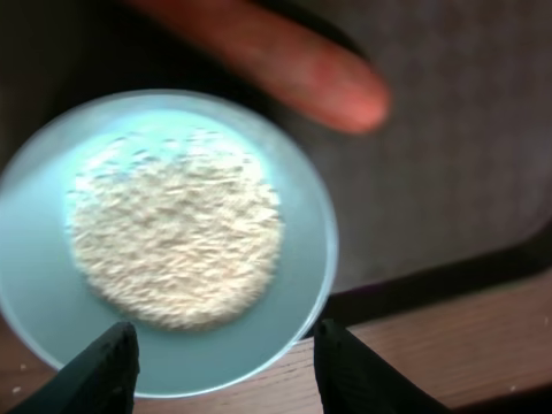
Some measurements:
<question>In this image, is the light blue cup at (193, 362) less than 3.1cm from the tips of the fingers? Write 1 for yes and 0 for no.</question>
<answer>0</answer>
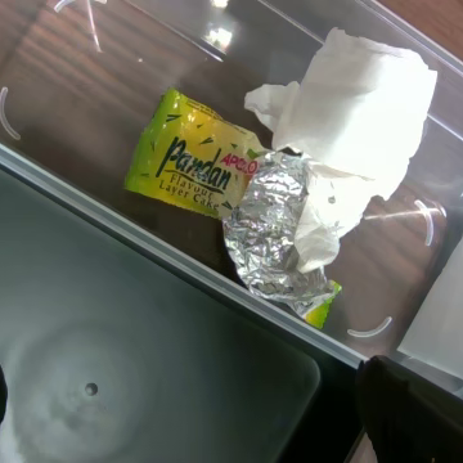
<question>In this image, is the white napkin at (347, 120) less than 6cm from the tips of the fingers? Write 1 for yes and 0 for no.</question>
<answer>0</answer>
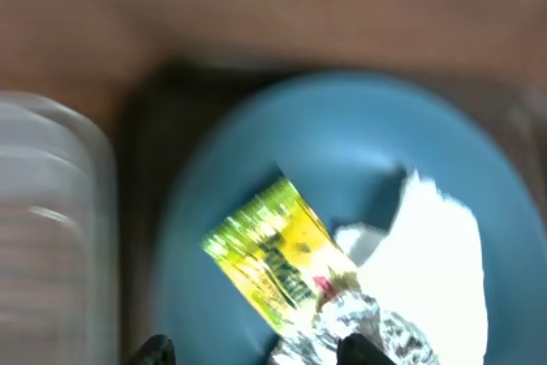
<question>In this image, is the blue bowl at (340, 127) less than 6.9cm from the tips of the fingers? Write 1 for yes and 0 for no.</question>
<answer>0</answer>
